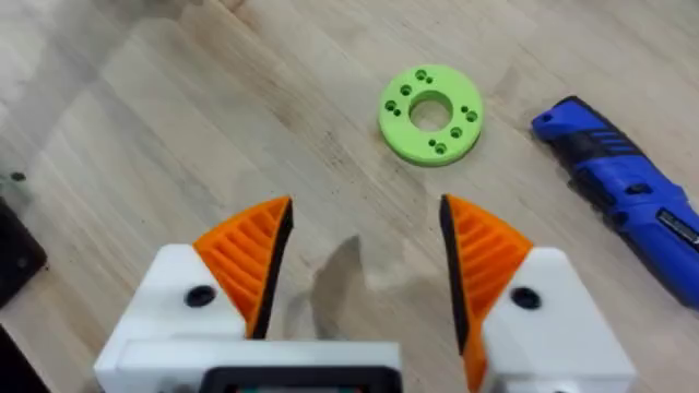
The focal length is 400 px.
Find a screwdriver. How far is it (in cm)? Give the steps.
Location: (623, 197)
Edge pixels: (605, 224), (661, 172)
Apparent size = sqrt((661 - 605)^2 + (224 - 172)^2) = 76 px
Physical size: about 5.7 cm
Depth = focal length * physical size / apparent size = 400 * 5.7 / 76 = 30.0 cm
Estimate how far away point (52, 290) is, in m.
0.369
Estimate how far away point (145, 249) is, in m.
0.367
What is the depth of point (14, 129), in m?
0.404
